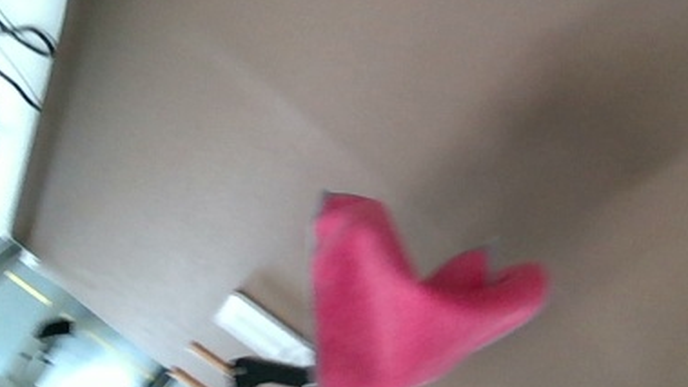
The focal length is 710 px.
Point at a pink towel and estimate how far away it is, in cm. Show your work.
Location: (396, 331)
Edge pixels: (314, 307), (540, 307)
Size in pixels = 540 - 314 = 226 px
Physical size ~ 16.1 cm
Distance = focal length * physical size / size in pixels = 710 * 16.1 / 226 = 50.6 cm
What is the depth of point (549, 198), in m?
0.729
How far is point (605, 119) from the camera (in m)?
0.647
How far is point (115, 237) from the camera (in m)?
1.116
